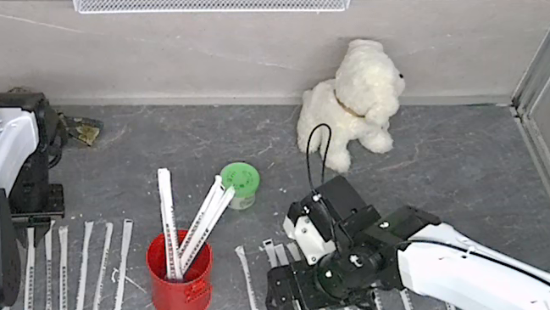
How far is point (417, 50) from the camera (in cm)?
118.6
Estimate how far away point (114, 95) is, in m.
1.26
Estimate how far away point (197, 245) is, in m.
0.90
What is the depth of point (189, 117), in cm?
120.9
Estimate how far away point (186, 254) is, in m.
0.91
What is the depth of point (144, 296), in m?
0.97
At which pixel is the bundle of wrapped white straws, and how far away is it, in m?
(178, 254), 0.911 m
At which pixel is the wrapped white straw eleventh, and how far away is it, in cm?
(80, 297), 96.2 cm
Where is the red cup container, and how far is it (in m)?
(180, 300), 0.885 m
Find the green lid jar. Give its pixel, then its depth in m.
(244, 177), 1.053 m
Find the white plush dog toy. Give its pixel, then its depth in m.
(357, 104), 1.017 m
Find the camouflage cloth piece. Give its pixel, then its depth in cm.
(87, 132), 116.5 cm
